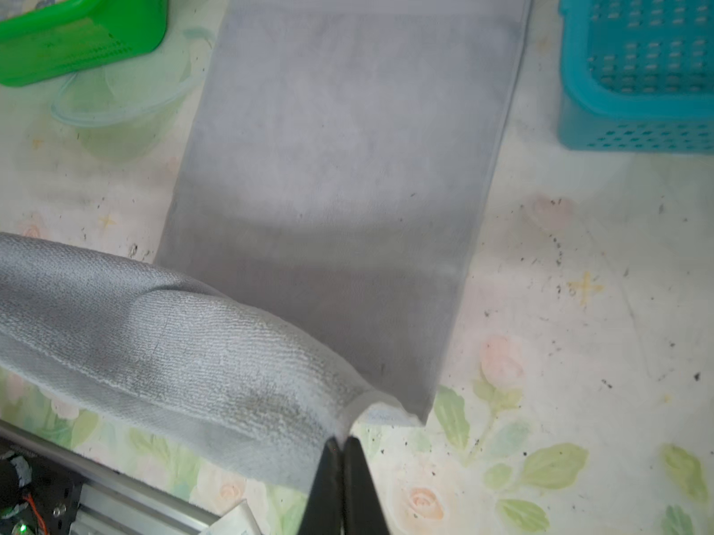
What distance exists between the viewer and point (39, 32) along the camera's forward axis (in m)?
0.335

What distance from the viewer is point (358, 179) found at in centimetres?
31.3

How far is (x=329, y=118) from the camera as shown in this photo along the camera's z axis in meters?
0.328

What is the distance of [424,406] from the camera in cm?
27.4

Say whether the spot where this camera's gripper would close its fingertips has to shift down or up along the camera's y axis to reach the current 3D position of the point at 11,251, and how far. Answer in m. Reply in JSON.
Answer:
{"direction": "up", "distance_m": 0.065}

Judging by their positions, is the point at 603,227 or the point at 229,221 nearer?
the point at 603,227

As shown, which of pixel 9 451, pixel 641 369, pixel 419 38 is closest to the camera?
pixel 641 369

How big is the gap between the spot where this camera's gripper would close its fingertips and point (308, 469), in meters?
0.032

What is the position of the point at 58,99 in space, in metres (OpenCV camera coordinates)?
(-0.428, -0.226, 0.421)

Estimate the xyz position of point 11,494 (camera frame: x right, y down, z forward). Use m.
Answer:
(-0.405, 0.248, 0.317)

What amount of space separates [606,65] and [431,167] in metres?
0.160

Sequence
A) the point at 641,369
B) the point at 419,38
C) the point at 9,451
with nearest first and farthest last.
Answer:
the point at 641,369, the point at 419,38, the point at 9,451

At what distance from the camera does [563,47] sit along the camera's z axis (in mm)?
187

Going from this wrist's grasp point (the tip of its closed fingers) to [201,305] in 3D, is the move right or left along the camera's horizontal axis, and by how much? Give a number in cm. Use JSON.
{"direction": "left", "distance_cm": 8.3}

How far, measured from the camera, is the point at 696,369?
24.0 centimetres

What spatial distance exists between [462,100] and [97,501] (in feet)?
1.923

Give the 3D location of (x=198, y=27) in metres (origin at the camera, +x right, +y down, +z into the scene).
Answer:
(-0.200, -0.281, 0.382)

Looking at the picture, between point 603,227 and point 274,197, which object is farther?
point 274,197

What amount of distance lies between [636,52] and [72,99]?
0.652 metres

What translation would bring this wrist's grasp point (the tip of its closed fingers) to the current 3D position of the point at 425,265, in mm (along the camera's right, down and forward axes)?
(70, -56, 198)

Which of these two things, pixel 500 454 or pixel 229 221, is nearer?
pixel 500 454

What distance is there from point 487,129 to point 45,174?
22.61 inches

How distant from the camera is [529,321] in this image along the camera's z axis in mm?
266

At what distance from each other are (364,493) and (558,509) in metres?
0.278

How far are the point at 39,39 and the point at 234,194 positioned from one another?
28.8cm

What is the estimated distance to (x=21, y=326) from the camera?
0.160 m

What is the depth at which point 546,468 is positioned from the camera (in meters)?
0.250
